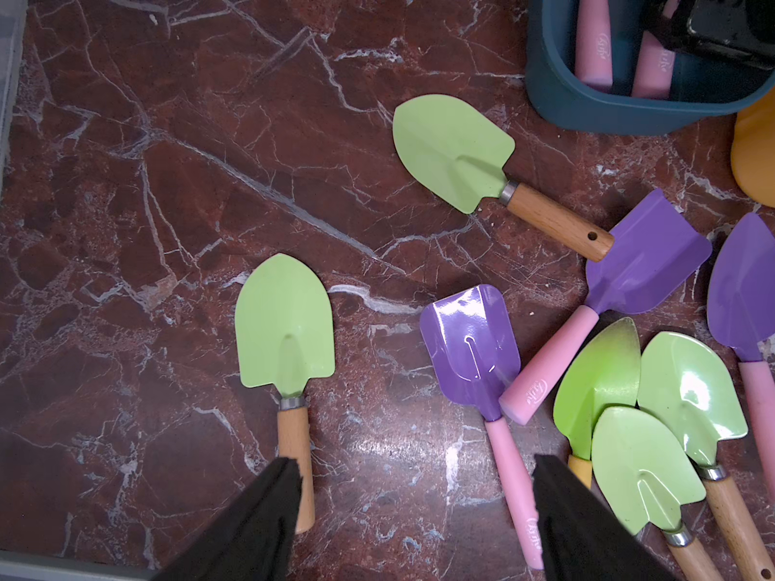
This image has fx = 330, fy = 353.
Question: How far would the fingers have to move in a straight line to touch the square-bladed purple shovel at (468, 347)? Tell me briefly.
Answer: Roughly 16.0cm.

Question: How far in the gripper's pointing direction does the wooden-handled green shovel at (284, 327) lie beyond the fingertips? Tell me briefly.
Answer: 15.6cm along the approach axis.

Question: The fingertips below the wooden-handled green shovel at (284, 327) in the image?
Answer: Yes.

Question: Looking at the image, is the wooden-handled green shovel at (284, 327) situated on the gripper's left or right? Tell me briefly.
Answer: Confirmed: left.

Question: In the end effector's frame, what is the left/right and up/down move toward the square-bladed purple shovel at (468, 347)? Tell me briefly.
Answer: It's 4.2cm right and 6.2cm down.

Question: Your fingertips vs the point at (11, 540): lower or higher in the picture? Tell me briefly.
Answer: In the picture, the fingertips appear higher than the point at (11, 540).

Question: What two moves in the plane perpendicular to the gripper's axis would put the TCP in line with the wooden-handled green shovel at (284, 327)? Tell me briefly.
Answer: It's 10.3cm left and 5.4cm down in the gripper's frame.

